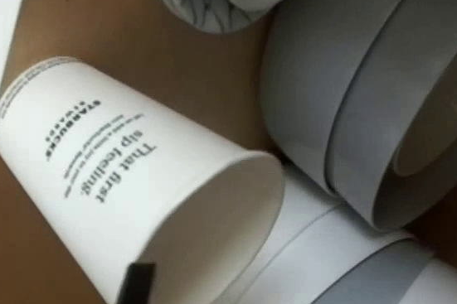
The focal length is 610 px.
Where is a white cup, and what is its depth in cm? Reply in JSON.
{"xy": [152, 192], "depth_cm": 18.2}
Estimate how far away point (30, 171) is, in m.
0.219
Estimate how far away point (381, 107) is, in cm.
27.2
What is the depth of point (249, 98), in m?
0.354
